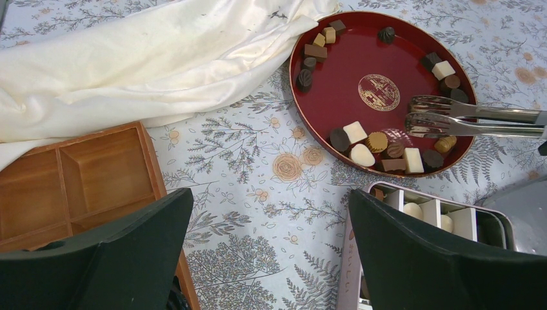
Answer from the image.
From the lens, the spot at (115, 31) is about 33.7 cm away.
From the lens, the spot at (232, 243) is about 32.5 cm away.
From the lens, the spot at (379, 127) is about 41.1 cm away.
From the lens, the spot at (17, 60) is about 30.5 cm away.
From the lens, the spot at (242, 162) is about 36.5 cm away.
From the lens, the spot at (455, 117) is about 35.6 cm away.
